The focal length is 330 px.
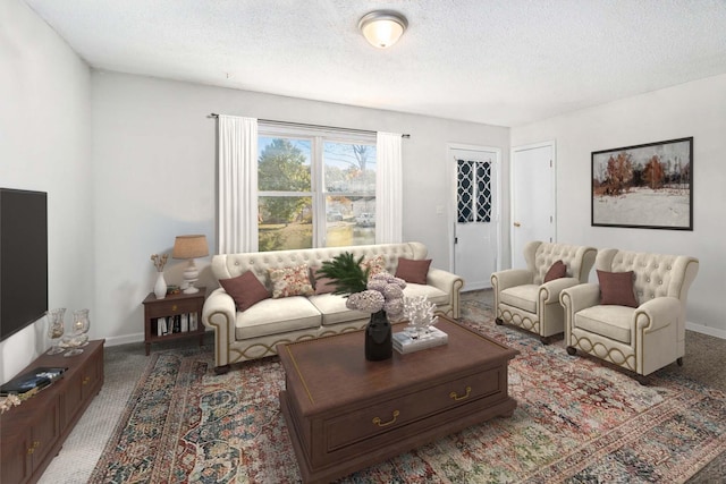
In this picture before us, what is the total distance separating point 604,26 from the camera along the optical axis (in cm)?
262

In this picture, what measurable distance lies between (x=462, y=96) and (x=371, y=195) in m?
1.71

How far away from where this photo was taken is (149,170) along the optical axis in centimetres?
355

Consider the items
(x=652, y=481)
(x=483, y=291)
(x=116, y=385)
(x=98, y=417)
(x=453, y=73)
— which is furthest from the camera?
(x=483, y=291)

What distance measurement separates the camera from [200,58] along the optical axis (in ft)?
10.2

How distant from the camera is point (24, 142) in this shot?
7.40 ft

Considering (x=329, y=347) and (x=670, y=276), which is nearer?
(x=329, y=347)

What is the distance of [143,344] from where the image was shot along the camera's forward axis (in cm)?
352

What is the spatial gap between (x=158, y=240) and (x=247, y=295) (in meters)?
1.27

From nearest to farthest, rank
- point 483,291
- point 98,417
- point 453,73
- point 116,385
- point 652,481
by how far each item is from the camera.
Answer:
point 652,481 < point 98,417 < point 116,385 < point 453,73 < point 483,291

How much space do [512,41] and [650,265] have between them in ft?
7.85

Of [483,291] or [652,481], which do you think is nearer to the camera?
[652,481]

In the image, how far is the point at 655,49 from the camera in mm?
2984

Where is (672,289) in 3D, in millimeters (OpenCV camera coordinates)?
(2647, 408, 2863)

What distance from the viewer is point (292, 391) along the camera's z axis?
79.0 inches

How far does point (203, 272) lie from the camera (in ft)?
12.4

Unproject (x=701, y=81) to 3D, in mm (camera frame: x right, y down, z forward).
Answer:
(3687, -1754, 3641)

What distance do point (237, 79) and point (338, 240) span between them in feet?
7.31

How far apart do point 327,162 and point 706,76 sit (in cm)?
430

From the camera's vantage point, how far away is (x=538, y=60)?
3.19 m

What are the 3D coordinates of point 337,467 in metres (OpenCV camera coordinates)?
(-0.13, 1.13, 1.68)

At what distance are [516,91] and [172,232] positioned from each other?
430 centimetres

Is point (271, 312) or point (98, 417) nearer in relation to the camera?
point (98, 417)
